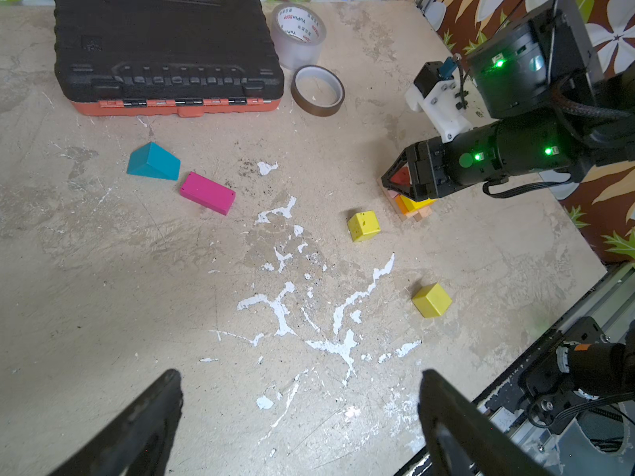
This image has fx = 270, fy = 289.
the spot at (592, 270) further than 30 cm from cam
Yep
